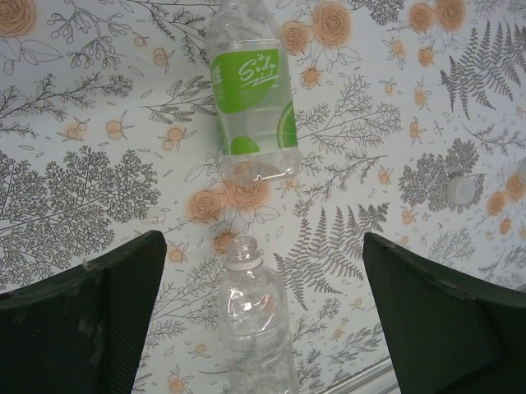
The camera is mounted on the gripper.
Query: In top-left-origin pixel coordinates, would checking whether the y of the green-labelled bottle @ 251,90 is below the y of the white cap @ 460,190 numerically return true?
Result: Yes.
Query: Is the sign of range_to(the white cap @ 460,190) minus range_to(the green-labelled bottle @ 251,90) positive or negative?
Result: Positive.
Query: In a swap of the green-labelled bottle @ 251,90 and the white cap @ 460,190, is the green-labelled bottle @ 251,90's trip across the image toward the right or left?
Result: Right.
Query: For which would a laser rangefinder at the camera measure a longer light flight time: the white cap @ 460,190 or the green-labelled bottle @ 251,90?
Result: The white cap.
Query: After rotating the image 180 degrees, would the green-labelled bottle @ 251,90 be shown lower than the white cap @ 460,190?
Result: Yes.
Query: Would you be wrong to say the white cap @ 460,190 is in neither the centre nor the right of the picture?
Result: Yes.
